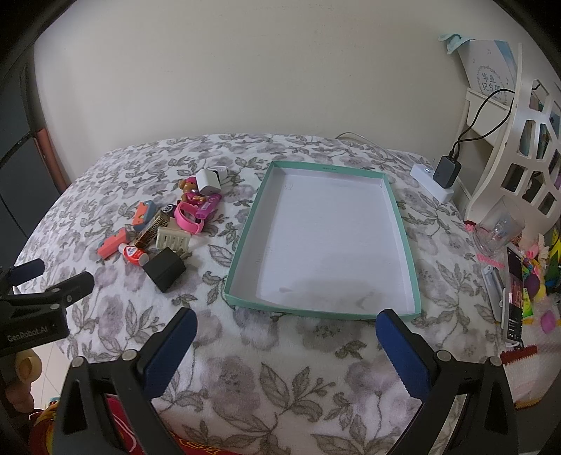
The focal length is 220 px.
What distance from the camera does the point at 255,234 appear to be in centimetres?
32.3

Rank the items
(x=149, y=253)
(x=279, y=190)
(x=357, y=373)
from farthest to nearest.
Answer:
1. (x=279, y=190)
2. (x=149, y=253)
3. (x=357, y=373)

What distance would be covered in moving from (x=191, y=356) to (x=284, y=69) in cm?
67.6

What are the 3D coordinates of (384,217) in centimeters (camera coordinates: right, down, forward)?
(17.5, -5.1, 34.8)

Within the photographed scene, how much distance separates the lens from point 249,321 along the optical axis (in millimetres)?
241

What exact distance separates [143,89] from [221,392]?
0.923 meters

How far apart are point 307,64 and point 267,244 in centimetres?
51.7

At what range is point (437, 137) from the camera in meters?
0.483

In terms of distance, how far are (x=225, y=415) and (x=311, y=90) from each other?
711 millimetres

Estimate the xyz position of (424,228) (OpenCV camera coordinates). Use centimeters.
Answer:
(25.6, -3.3, 33.5)

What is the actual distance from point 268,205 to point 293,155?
0.198m

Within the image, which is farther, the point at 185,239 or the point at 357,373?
the point at 185,239

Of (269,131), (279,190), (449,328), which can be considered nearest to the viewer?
(449,328)

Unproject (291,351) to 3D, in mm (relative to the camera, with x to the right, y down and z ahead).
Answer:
(7, 115, 218)

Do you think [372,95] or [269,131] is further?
[269,131]

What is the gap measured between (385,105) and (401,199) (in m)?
0.325

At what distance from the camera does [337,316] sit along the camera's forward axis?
0.743ft

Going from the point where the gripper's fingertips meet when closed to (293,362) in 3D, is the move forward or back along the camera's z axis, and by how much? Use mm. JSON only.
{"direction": "forward", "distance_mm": 81}

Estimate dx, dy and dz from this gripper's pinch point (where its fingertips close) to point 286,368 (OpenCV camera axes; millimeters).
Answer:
(1, 94, 76)

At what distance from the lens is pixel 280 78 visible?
1.559 ft

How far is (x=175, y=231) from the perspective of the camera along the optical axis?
287mm

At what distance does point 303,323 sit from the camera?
0.239 meters

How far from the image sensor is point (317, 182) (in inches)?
16.00

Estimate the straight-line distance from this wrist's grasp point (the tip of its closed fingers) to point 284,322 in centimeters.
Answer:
12.2

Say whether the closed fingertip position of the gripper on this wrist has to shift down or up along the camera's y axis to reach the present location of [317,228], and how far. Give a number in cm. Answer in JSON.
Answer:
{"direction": "up", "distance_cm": 6.5}

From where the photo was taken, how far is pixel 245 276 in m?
0.278

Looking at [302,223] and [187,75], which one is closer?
[302,223]
